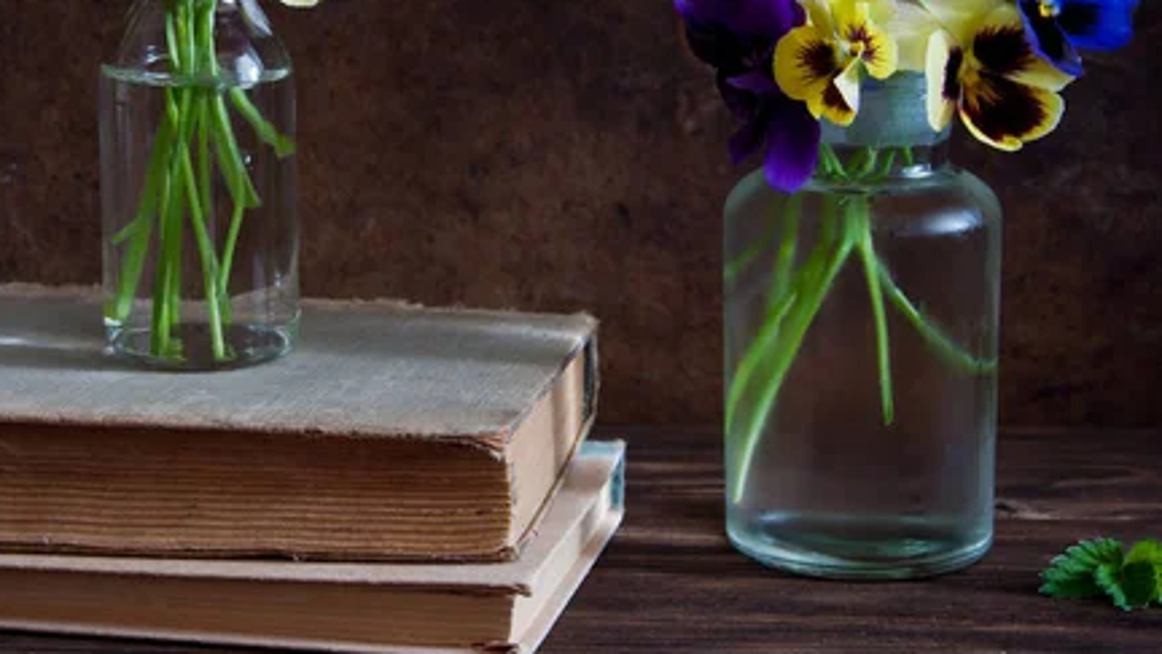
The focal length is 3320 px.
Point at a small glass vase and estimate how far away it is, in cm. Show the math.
Pixel: (864, 353)
Opposite edges: (848, 574), (880, 84)
Apparent size = sqrt((880 - 848)^2 + (574 - 84)^2) = 491 px
Actual size: about 10.9 cm
Depth = focal length * actual size / apparent size = 3320 * 10.9 / 491 = 73.7 cm
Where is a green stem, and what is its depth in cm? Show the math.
Pixel: (789, 356)
Opposite edges: (735, 501), (843, 235)
Apparent size = sqrt((843 - 735)^2 + (501 - 235)^2) = 287 px
Actual size: about 6.4 cm
Depth = focal length * actual size / apparent size = 3320 * 6.4 / 287 = 74.0 cm
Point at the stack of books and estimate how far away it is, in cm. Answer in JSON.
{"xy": [149, 475], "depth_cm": 71.0}
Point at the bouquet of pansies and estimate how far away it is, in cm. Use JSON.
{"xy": [880, 28], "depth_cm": 69.9}
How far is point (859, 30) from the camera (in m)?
0.696
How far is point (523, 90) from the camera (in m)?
0.881
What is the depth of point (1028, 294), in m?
0.883
